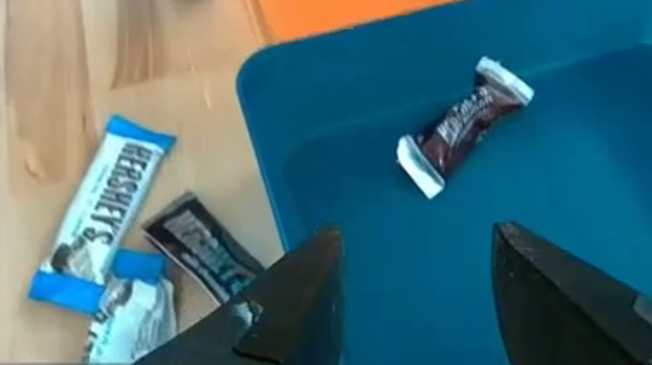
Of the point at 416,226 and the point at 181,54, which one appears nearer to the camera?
the point at 416,226

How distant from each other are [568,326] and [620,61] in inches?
11.11

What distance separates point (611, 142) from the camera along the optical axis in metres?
0.284

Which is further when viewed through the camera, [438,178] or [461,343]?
[438,178]

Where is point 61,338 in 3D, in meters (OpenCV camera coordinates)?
(-0.113, 0.067, 0.256)

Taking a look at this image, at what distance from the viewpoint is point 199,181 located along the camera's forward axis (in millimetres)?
286

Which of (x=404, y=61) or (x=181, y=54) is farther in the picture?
(x=181, y=54)

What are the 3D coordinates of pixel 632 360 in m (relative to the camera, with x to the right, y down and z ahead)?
(0.034, 0.020, 0.060)

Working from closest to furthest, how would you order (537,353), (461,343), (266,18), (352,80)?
(537,353), (461,343), (352,80), (266,18)

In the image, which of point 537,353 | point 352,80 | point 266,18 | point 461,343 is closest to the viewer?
point 537,353

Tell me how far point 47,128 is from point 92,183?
5.3 cm

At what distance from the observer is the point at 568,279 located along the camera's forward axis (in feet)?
0.258

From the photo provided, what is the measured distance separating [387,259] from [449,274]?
0.030 meters

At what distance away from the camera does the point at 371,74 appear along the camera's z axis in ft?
0.875

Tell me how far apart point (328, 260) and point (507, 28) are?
0.715 feet

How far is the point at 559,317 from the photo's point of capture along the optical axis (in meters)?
0.077

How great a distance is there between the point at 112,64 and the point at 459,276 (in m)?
0.219

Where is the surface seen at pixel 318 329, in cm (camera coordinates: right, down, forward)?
(-0.1, 1.9, 7.4)

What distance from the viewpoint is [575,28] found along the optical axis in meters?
0.281

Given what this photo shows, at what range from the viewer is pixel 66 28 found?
332 mm

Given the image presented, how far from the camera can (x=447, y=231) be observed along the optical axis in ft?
0.878

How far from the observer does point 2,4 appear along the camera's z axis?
1.123 feet

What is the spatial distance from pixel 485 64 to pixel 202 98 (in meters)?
0.150
